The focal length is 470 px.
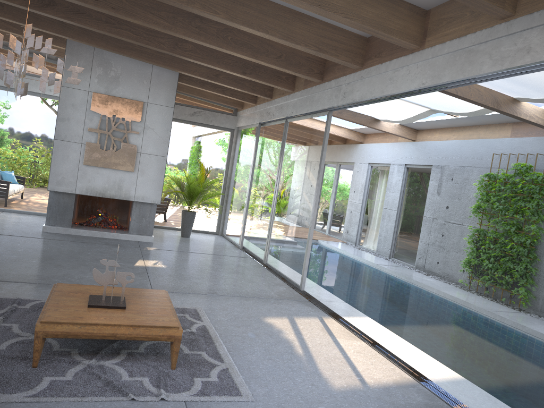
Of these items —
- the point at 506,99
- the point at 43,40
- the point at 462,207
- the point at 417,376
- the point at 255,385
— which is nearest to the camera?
the point at 255,385

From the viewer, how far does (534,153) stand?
8.44 meters

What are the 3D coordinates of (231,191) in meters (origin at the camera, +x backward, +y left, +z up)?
(-11.54, 0.98, 0.31)

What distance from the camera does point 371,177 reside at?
45.0ft

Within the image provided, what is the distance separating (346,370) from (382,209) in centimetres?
913

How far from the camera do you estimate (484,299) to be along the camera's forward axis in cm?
865

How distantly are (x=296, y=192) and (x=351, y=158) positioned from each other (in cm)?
746

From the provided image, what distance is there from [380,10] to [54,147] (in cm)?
649

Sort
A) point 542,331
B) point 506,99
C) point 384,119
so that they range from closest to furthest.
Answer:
point 542,331
point 506,99
point 384,119

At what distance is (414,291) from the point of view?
8778 millimetres

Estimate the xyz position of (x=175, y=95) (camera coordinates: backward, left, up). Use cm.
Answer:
(-918, 189, 211)

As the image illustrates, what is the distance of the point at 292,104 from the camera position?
8120 millimetres

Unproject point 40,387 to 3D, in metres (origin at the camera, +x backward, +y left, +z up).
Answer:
(-3.12, 1.53, -1.21)

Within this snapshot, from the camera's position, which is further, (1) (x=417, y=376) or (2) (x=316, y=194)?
(2) (x=316, y=194)

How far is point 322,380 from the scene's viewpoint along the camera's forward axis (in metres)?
3.96

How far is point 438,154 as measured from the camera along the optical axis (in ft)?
35.8

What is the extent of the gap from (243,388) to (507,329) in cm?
506

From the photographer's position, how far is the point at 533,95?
7.04 m

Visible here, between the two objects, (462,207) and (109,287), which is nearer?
(109,287)

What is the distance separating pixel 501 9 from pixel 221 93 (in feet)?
22.9

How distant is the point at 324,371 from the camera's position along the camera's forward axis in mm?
4154

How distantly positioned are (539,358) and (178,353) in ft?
14.9

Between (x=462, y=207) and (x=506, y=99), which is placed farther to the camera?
(x=462, y=207)
